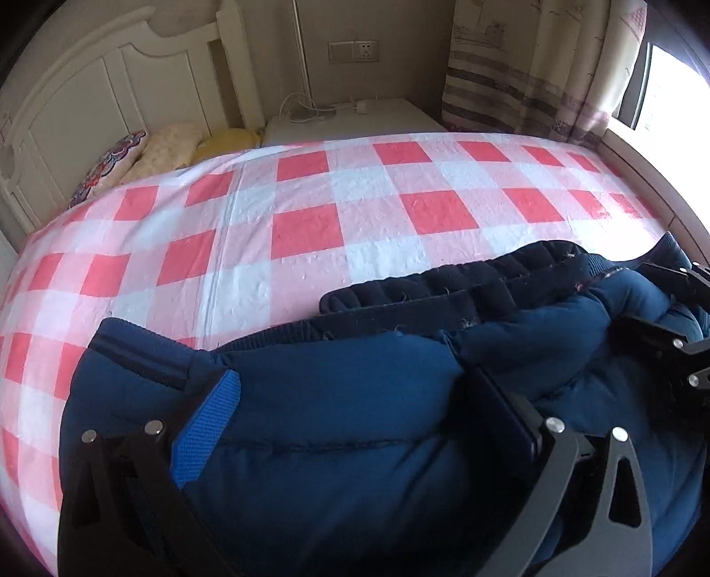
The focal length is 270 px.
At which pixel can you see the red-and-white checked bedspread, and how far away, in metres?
(337, 231), 0.214 metres

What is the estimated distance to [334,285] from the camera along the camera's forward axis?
18.5 cm

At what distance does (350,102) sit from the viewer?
80.8cm

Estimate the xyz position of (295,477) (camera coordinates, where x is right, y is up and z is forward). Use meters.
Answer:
(-0.023, -0.072, 0.087)

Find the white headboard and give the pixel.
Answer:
(66, 102)

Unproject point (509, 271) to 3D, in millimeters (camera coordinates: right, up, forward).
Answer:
(104, 14, 161)

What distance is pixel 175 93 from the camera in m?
0.59

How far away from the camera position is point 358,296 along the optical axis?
159 millimetres

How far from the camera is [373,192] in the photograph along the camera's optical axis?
0.24 m

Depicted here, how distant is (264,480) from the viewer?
0.09m

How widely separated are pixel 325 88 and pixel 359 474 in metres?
1.04

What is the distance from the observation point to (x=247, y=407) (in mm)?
105

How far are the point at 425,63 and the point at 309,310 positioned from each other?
3.511 feet

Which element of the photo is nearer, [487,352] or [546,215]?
[487,352]

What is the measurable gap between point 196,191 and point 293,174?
12.2cm

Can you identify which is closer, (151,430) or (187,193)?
(151,430)

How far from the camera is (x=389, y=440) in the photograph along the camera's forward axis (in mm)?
97

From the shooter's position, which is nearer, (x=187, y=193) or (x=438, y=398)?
(x=438, y=398)

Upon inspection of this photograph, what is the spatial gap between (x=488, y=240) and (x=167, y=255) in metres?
0.29
